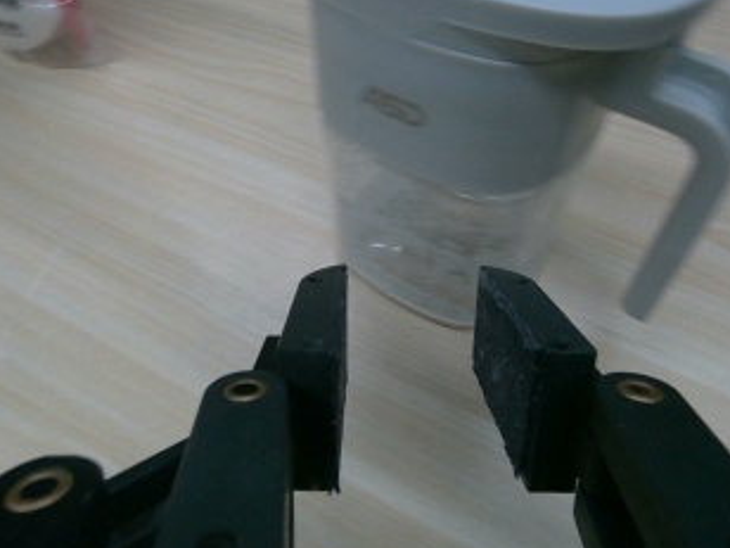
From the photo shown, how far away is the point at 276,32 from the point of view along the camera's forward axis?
0.296 m

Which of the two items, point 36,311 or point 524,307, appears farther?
point 36,311

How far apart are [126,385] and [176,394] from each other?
1.8cm

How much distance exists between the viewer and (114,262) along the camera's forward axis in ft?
0.663

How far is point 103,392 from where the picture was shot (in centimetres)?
17.0

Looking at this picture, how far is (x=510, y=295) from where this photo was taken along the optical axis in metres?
0.090

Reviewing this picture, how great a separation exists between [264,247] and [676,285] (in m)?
0.156

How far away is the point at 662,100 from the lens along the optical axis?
0.113m

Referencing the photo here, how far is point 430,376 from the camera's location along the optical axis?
170 mm

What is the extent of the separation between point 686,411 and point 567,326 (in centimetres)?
2.0

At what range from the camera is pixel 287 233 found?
20.8cm

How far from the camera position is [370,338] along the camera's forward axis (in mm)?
179

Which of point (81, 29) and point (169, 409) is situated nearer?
point (169, 409)

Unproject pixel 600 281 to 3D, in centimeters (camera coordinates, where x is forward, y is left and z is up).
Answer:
(19.0, -8.8, -0.3)

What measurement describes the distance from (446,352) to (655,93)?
9.8 cm

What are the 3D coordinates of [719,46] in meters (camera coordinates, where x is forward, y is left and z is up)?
(0.276, -0.193, 0.124)
